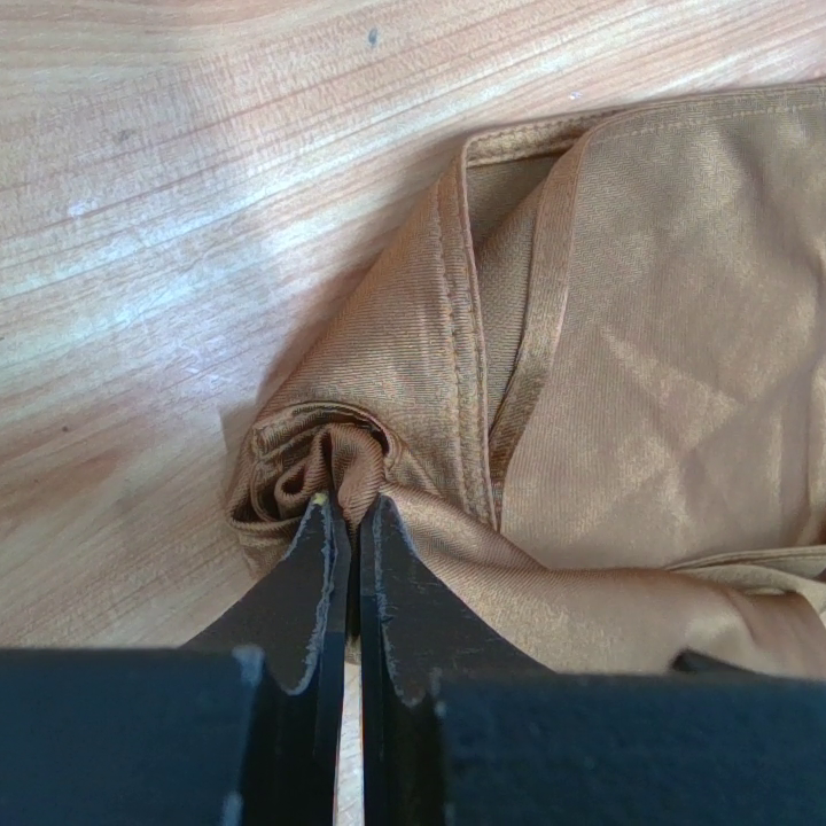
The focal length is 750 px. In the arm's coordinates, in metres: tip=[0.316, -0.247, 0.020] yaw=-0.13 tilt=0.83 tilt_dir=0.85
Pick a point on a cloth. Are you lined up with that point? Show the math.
Cloth: at (570, 380)
Where the gripper would land if lowered vertically: (320, 494)
Offset right in the image ≈ 0.078 m
Offset up in the image ≈ 0.018 m
Image right, in the arm's axes = (cos(yaw), sin(yaw)) = (cos(-0.13), sin(-0.13)) = (0.992, -0.130)
Image up, in the arm's axes = (-sin(yaw), cos(yaw)) = (0.130, 0.992)
Move = offset right × image right + offset up × image up = 0.078 × (0.992, -0.130) + 0.018 × (0.130, 0.992) = (0.080, 0.008) m
New position = tip + move = (0.316, -0.247) + (0.080, 0.008) = (0.396, -0.239) m
Distance to move = √(0.080² + 0.008²) = 0.080 m
Lined up (within 0.02 m)? 0.080 ≥ 0.02, so no
